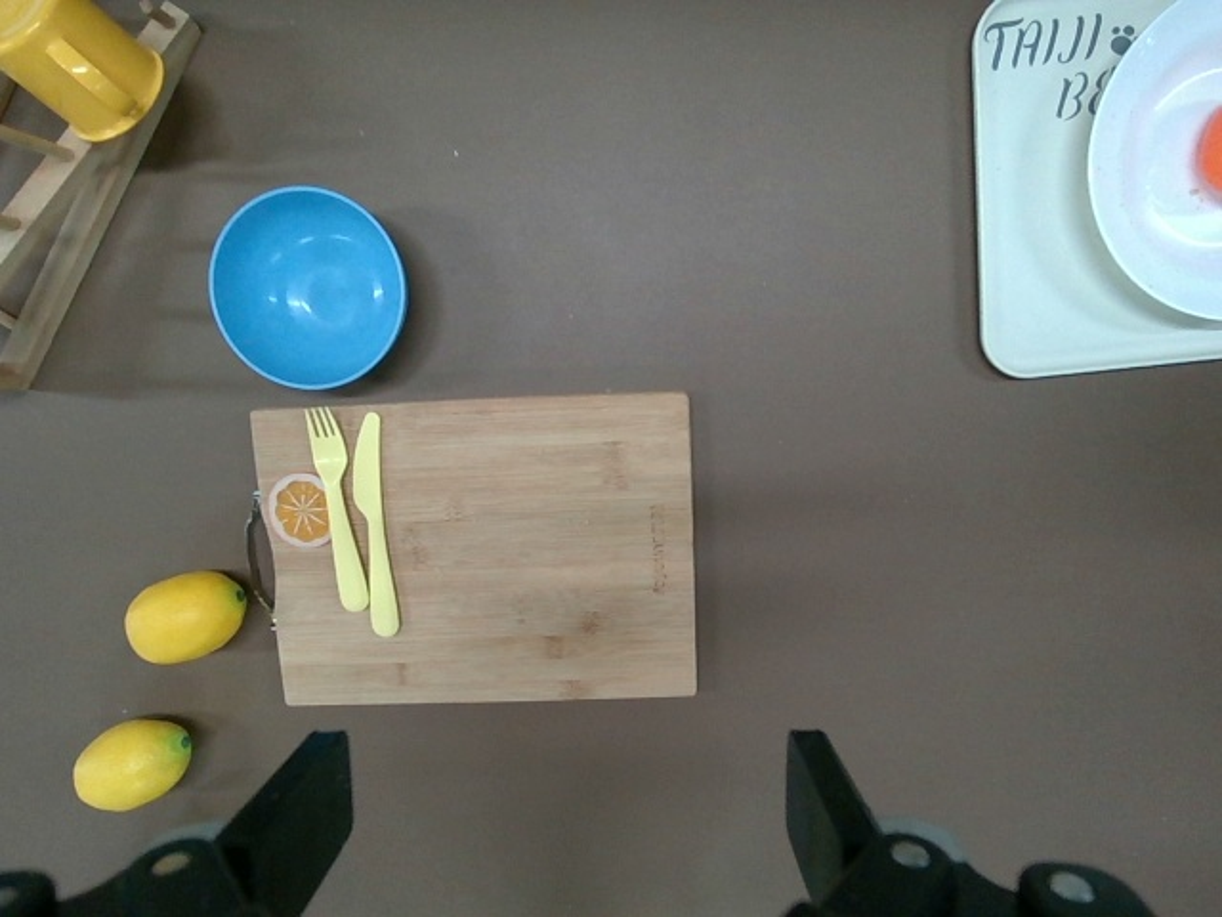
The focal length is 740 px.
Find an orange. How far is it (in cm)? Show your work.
Pixel: (298, 520)
Endpoints: (293, 474), (300, 544)
Size in pixels = √((300 - 293)² + (544 - 474)²) = 70 px
Real size ≈ 5.4 cm
Distance = focal length × real size / size in pixels = 740 × 5.4 / 70 = 57.1 cm
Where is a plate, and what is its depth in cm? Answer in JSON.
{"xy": [1156, 209], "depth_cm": 52.6}
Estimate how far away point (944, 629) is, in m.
0.58
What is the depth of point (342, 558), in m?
0.56
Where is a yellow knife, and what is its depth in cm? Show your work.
Pixel: (367, 467)
Endpoints: (362, 419), (384, 634)
Size in pixels = √((384 - 362)² + (634 - 419)²) = 216 px
Real size ≈ 16.6 cm
Distance = focal length × real size / size in pixels = 740 × 16.6 / 216 = 56.9 cm
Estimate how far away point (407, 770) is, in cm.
60.5
